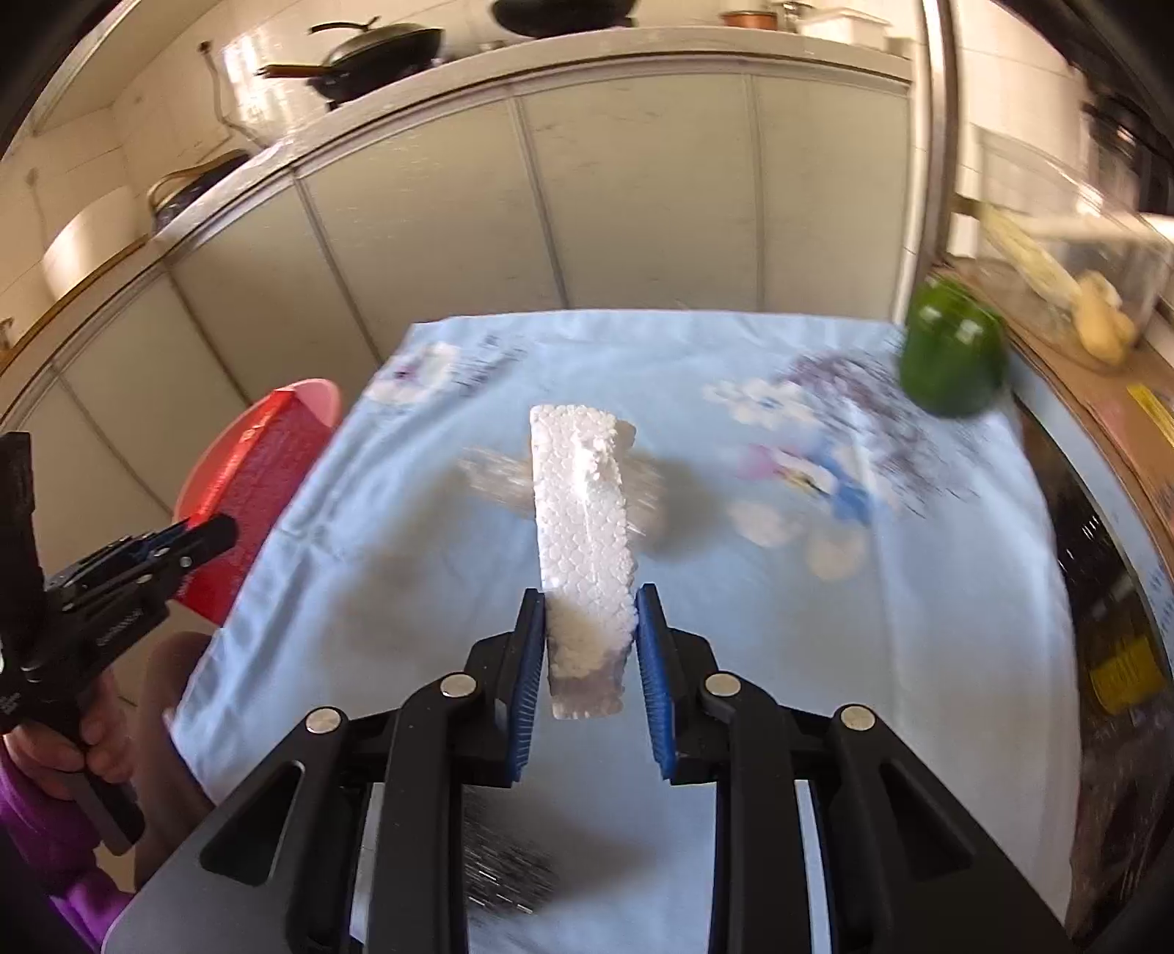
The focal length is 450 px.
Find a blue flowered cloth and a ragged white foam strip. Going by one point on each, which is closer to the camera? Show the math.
Blue flowered cloth: at (853, 548), depth ≈ 19.7 cm
Ragged white foam strip: at (577, 445), depth ≈ 14.4 cm
Compare the depths: 14.4 < 19.7
Closer to the camera: ragged white foam strip
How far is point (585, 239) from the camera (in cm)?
71.4
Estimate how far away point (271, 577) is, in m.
0.24
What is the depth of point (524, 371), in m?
0.33
